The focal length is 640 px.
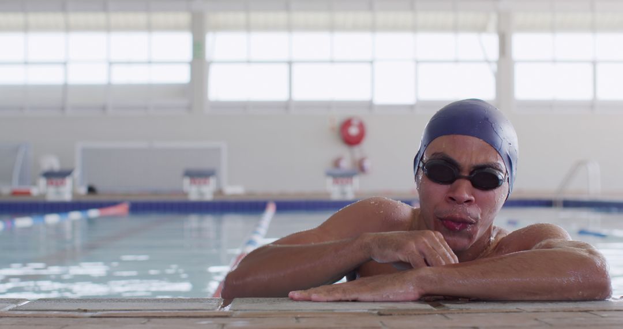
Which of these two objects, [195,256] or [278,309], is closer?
[278,309]

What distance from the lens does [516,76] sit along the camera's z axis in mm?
16406

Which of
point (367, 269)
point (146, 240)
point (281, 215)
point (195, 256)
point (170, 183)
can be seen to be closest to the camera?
point (367, 269)

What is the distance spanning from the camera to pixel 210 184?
12.6 metres

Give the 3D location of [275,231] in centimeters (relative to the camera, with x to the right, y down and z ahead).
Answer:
(-44, 82, 788)

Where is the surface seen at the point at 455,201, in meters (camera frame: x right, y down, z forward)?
(0.39, 0.10, 1.74)

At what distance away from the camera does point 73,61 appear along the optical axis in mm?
15984

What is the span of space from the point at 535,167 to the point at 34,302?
1592 cm

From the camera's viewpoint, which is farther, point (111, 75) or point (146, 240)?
point (111, 75)

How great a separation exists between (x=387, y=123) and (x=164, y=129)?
5561 millimetres

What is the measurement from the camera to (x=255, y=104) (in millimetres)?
16219

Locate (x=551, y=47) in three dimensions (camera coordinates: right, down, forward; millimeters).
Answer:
(6124, -2978, 16422)

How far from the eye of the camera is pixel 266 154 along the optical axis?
16109 mm

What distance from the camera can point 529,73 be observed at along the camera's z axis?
54.0 feet

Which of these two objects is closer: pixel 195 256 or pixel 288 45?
pixel 195 256

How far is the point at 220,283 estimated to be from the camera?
430 cm

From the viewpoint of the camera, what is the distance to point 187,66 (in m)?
16.1

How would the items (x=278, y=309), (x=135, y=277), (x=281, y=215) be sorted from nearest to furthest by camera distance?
(x=278, y=309), (x=135, y=277), (x=281, y=215)

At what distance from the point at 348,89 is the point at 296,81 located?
1.31m

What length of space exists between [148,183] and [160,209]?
13.6 feet

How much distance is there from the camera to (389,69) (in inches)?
640

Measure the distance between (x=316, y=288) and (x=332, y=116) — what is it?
1454 cm

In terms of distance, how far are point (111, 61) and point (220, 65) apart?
2658 millimetres
